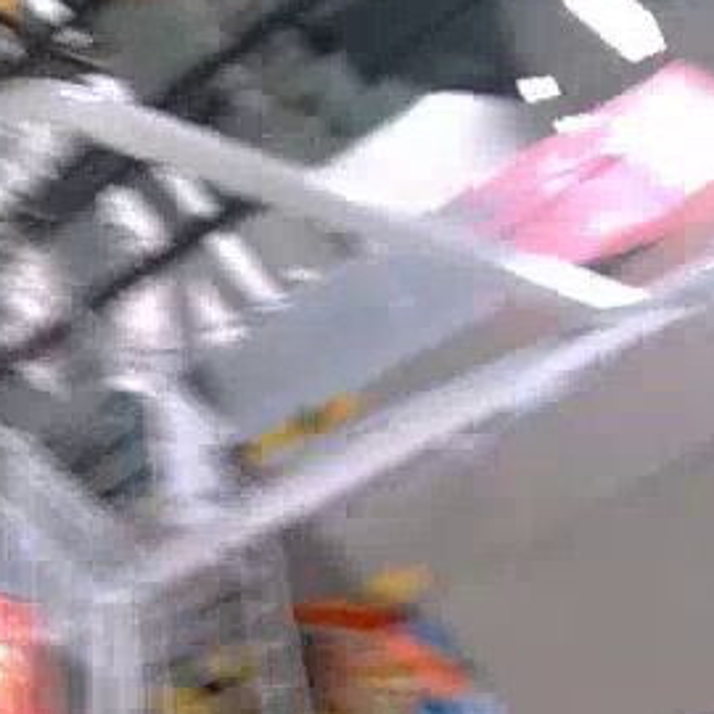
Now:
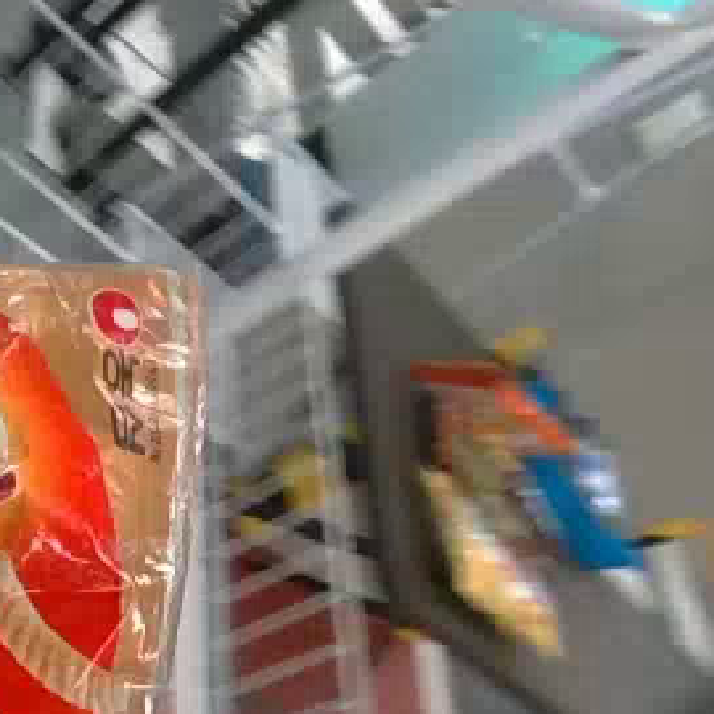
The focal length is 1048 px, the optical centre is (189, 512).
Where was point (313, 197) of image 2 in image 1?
[200, 436]
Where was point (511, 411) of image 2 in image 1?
[400, 654]
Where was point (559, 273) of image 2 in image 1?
[432, 520]
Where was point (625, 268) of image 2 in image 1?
[493, 518]
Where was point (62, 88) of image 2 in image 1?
out of view
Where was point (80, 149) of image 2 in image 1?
out of view
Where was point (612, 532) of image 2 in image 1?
out of view
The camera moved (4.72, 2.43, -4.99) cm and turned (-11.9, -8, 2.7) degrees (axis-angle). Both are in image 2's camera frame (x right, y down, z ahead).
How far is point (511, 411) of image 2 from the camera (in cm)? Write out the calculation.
In image 1: (400, 654)
Lens distortion: small
Without the rotation = (400, 654) rotated by (11.9, 8, -2.7) degrees = (558, 422)
Shift in x = 558 − 511 = 47 px
Pixels from centre = 558 − 189 = 369 px
Depth = (focal length × move right − pixels from centre × move ahead) ÷ shift = (1048 × 4.72 − 369 × (-4.99)) ÷ 47 = (4946.56 − (-1841.31)) ÷ 47 = 6787.87 ÷ 47 = 144.4 cm
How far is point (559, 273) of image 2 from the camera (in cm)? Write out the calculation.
In image 1: (432, 520)
Lens distortion: small
Without the rotation = (432, 520) rotated by (11.9, 8, -2.7) degrees = (595, 279)
Shift in x = 595 − 559 = 36 px
Pixels from centre = 595 − 189 = 406 px
Depth = (focal length × move right − pixels from centre × move ahead) ÷ shift = (1048 × 4.72 − 406 × (-4.99)) ÷ 36 = (4946.56 − (-2025.94)) ÷ 36 = 6972.5 ÷ 36 = 193.7 cm
